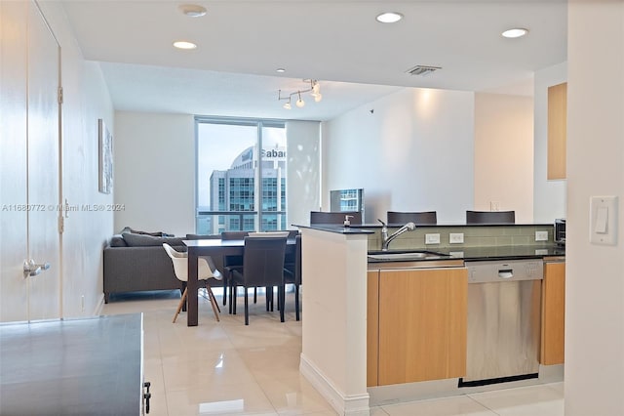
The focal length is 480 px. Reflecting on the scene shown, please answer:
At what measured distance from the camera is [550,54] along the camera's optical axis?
383cm

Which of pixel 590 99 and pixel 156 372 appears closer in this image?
pixel 590 99

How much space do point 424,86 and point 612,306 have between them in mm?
4165

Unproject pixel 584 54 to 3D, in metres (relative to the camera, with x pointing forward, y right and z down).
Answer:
(1.15, 0.65, -0.37)

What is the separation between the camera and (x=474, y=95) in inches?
209

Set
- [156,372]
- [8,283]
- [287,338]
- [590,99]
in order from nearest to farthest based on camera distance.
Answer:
[590,99], [8,283], [156,372], [287,338]

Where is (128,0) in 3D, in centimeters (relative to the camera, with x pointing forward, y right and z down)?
(278, -106, -120)

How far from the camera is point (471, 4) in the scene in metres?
2.82

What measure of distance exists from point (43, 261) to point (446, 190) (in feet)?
15.0

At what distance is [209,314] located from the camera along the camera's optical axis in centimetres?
508

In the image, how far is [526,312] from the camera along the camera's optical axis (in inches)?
122

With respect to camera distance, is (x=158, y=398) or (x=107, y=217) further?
(x=107, y=217)

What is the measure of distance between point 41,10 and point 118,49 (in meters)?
1.46

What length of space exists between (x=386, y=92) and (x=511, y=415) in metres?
5.10

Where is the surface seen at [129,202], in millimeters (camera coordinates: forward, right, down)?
(8672, -3297, -97)

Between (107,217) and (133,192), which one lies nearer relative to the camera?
(107,217)

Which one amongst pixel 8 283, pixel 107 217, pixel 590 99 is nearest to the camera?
pixel 590 99

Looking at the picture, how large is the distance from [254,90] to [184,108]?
2056 mm

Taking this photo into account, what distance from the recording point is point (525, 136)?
555 cm

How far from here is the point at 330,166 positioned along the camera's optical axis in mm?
9555

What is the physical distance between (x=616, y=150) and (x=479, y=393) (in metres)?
2.36

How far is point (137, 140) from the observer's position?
877 centimetres

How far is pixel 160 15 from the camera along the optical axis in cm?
300
